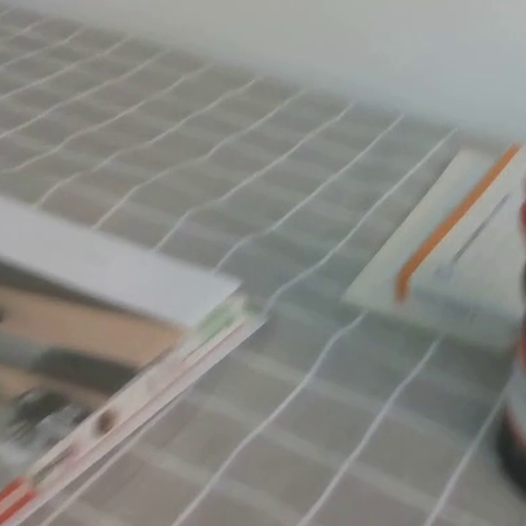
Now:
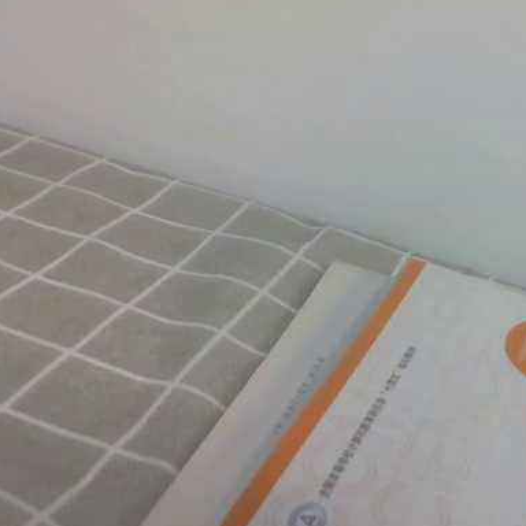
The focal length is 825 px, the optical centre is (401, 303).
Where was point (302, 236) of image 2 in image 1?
[438, 135]
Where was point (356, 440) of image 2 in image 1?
[471, 240]
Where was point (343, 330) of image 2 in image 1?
[465, 189]
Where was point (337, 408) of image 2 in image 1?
[460, 225]
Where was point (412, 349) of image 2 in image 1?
[508, 195]
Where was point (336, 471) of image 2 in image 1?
[459, 254]
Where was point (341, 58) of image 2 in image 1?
[464, 9]
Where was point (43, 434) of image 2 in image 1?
[296, 241]
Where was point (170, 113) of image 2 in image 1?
[348, 55]
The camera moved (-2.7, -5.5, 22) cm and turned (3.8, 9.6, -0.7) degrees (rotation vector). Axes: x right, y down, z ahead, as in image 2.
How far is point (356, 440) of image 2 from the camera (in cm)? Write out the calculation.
Match in image 1: (471, 240)
Lens distortion: small
With the camera's turn undone = (471, 240) rotated by (-3.8, -9.6, 0.7) degrees = (333, 295)
Parallax in y = 295 - 440 = -145 px
Pixels from centre = 295 - 303 = -8 px
Depth = (focal length * move down - pixels from centre * move ahead) / parallax = (825 * (-5.5) - (-8) * 22) / (-145) = (-4537.5 - (-176)) / (-145) = -4361.5 / (-145) = 30.1 cm
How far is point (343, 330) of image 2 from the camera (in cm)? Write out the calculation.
Match in image 1: (465, 189)
Lens distortion: small
With the camera's turn undone = (465, 189) rotated by (-3.8, -9.6, 0.7) degrees = (327, 244)
Parallax in y = 244 - 330 = -86 px
Pixels from centre = 244 - 303 = -59 px
Depth = (focal length * move down - pixels from centre * move ahead) / parallax = (825 * (-5.5) - (-59) * 22) / (-86) = (-4537.5 - (-1298)) / (-86) = -3239.5 / (-86) = 37.7 cm
